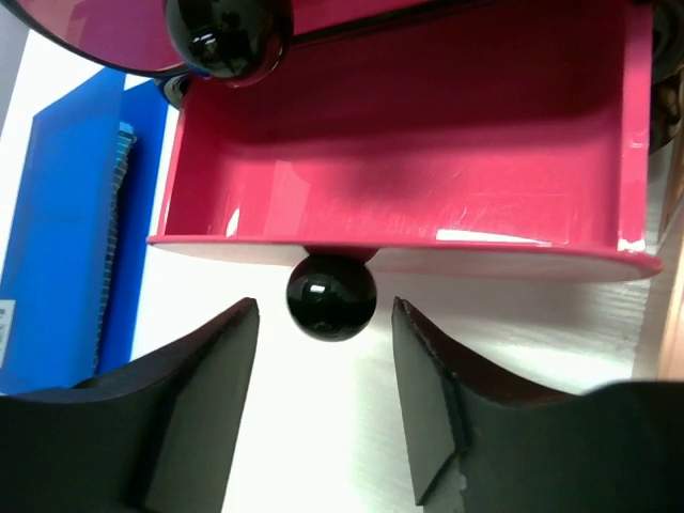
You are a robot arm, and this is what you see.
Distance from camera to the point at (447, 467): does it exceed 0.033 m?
Yes.
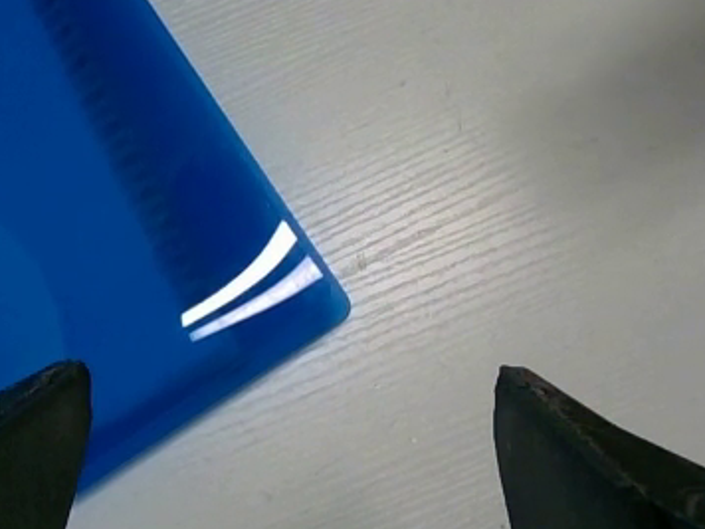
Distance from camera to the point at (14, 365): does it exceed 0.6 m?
No.
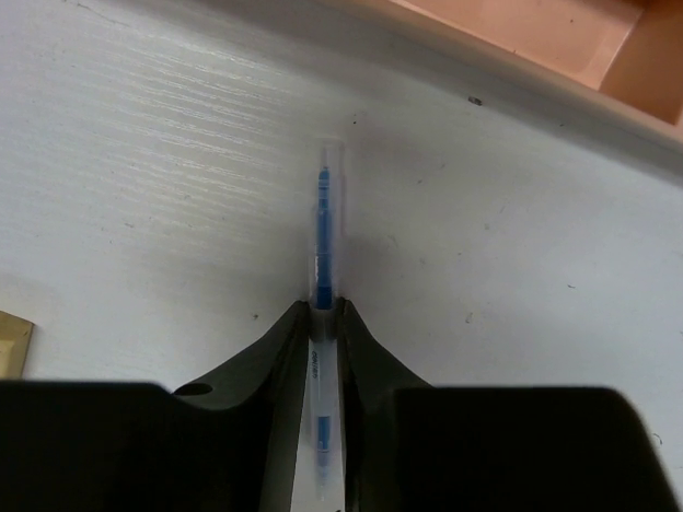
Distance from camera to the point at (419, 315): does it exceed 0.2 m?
No.
